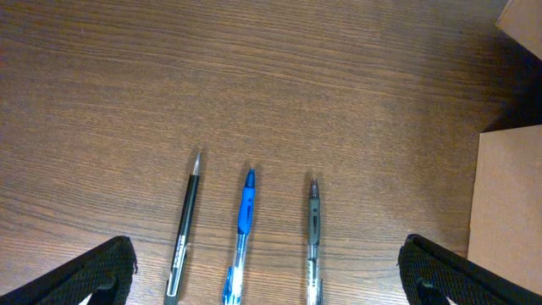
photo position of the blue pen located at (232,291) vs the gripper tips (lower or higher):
lower
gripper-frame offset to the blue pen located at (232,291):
left: 3.4 centimetres, then down: 14.4 centimetres, then forward: 9.2 centimetres
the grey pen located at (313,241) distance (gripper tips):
15.8 centimetres
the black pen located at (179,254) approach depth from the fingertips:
10.6 centimetres
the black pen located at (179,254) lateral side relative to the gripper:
left
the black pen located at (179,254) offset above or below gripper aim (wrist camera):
down: 11.4 centimetres
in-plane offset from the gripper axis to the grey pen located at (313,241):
right: 3.7 centimetres, then down: 10.4 centimetres
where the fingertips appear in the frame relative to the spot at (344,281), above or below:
above
